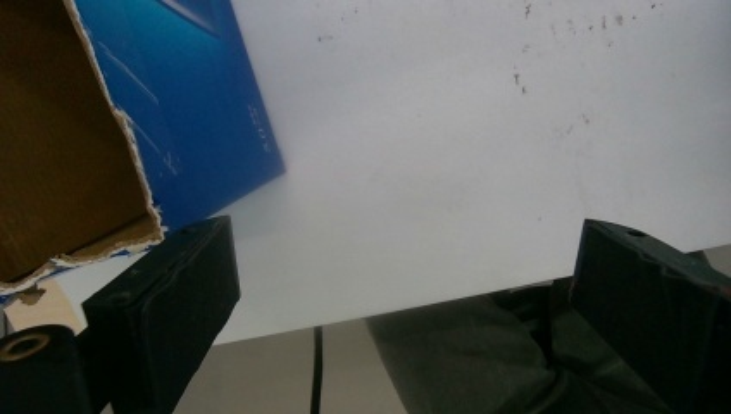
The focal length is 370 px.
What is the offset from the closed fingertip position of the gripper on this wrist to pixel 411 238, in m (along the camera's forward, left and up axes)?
(0.189, -0.027, -0.019)

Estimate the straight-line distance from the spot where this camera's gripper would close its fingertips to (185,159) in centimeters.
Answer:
10.1

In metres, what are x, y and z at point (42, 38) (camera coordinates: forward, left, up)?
(0.213, 0.185, 0.097)

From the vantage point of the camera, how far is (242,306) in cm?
31.9

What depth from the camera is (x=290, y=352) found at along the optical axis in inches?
43.59

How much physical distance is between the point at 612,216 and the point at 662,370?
0.851 ft

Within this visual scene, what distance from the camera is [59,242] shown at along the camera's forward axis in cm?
19.2

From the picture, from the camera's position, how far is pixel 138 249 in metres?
0.134

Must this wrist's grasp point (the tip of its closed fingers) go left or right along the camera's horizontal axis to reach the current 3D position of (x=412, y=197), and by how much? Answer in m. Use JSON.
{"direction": "right", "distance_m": 0.028}

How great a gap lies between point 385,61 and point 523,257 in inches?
7.41

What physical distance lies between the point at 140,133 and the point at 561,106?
268 millimetres

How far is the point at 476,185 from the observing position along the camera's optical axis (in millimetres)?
289

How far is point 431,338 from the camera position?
41.9 cm

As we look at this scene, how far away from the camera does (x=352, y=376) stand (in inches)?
42.53

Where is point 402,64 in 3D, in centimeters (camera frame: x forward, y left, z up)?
(26.9, -2.8, 10.3)

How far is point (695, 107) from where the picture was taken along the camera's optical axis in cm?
26.8

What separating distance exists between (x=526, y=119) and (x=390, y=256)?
0.482 ft

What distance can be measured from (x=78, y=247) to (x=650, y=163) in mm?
384

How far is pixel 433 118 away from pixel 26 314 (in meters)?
0.405

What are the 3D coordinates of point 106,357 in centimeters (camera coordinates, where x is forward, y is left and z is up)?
(6.1, 4.3, -2.5)

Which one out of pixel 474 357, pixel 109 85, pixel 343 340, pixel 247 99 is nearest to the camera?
pixel 109 85

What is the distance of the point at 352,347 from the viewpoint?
3.471ft

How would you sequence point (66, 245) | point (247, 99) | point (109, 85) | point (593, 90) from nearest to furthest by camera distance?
1. point (109, 85)
2. point (66, 245)
3. point (247, 99)
4. point (593, 90)

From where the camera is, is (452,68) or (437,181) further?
(437,181)

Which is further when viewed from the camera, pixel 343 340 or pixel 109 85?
pixel 343 340

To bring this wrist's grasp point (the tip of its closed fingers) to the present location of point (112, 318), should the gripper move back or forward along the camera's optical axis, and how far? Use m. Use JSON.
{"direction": "back", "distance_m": 0.053}

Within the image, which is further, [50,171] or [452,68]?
[452,68]
